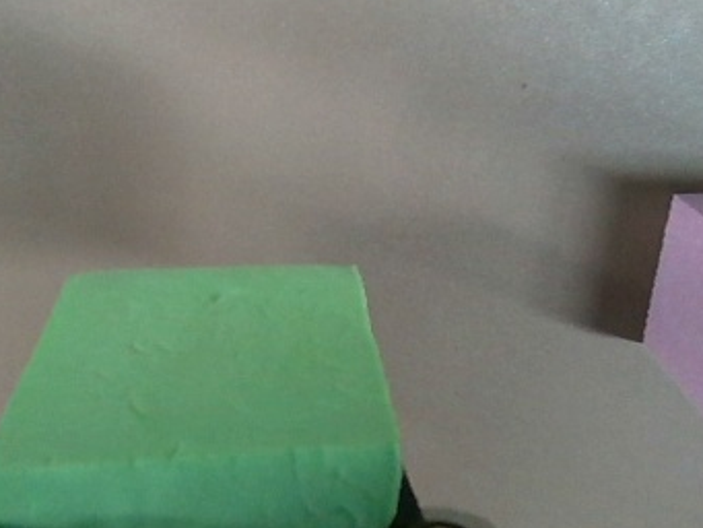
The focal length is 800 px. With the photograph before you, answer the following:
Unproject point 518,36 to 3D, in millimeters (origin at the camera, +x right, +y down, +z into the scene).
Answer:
(52, -71, 250)

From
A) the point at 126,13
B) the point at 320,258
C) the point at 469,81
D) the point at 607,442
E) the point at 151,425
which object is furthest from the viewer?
the point at 607,442

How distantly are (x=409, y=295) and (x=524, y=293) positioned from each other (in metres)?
0.041

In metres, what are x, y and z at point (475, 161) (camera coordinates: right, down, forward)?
(0.040, -0.034, 0.268)

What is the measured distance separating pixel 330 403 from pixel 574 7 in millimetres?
175

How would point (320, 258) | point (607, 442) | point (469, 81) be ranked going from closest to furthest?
1. point (469, 81)
2. point (320, 258)
3. point (607, 442)

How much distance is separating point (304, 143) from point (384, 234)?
0.141 ft

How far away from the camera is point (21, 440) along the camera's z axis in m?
0.114

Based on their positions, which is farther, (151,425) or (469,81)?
(469,81)

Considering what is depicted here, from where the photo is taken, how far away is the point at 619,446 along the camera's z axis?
32.9 centimetres

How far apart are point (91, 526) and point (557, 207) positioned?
0.205 metres

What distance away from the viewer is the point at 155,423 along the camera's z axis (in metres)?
0.117

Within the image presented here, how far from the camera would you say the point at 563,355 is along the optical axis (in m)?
0.307

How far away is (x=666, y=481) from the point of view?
0.340 metres

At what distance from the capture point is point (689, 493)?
1.127ft

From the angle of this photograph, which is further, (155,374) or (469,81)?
(469,81)

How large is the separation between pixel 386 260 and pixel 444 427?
0.076 meters

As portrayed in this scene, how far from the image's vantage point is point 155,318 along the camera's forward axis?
0.473 ft

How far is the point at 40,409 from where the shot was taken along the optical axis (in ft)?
0.393

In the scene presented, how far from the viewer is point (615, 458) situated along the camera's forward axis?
13.07 inches

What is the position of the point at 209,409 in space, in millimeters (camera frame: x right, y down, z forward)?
(-22, 22, 121)

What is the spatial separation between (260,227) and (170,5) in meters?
0.080

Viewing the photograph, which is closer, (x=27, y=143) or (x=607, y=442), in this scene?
(x=27, y=143)
